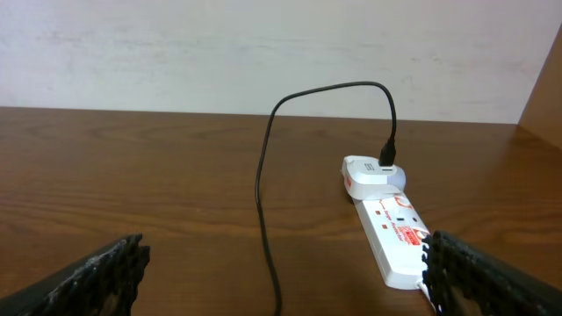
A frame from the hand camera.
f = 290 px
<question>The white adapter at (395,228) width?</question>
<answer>Just about 0.06 meters.</answer>
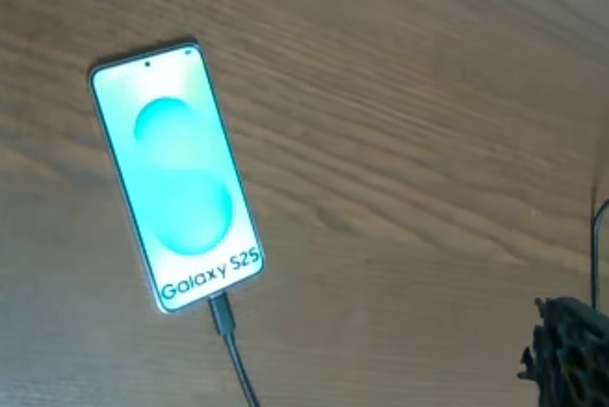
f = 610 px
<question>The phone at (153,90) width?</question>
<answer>Just about 0.07 meters.</answer>
